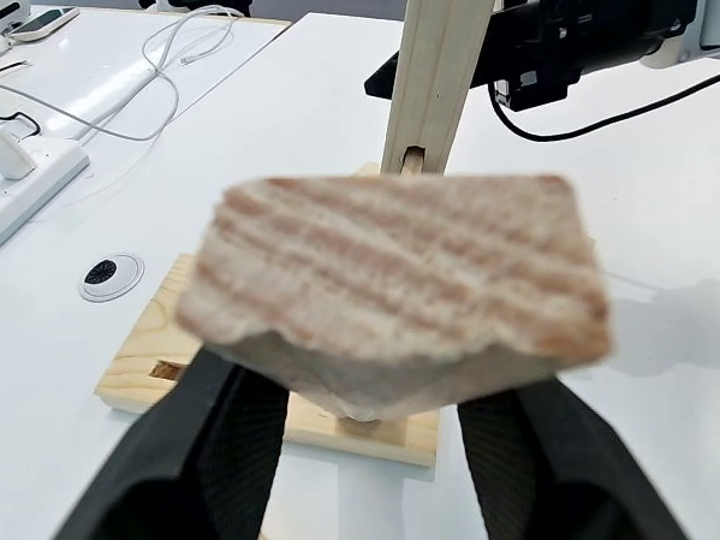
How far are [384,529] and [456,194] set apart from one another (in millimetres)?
226

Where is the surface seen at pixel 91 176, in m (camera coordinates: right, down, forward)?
(-0.325, -0.112, 0.459)

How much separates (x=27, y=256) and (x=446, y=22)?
454 mm

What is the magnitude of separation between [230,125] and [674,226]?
1.705 ft

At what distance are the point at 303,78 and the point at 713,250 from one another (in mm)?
542

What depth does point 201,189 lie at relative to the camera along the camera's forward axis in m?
0.427

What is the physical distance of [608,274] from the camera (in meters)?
0.314

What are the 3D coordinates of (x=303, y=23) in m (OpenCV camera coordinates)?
(-0.102, -0.443, 0.700)

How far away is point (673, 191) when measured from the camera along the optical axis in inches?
14.57

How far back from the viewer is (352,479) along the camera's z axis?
0.738 ft

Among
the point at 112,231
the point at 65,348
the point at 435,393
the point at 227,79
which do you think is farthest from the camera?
the point at 227,79

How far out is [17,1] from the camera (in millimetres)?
808

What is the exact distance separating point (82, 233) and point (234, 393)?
43.3cm

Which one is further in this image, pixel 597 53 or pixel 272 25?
pixel 272 25

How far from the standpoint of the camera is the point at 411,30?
11.9cm

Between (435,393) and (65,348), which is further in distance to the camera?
(65,348)

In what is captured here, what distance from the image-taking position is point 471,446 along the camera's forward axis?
0.084 meters

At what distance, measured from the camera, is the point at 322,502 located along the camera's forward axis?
0.218 meters

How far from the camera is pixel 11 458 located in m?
0.251

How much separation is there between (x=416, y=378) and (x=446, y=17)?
11.2 centimetres

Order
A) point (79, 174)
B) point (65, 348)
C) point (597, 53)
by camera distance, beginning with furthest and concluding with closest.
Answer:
1. point (79, 174)
2. point (65, 348)
3. point (597, 53)

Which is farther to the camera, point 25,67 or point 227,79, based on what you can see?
point 25,67

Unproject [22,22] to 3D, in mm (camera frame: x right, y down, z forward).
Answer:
(-724, -530, 816)
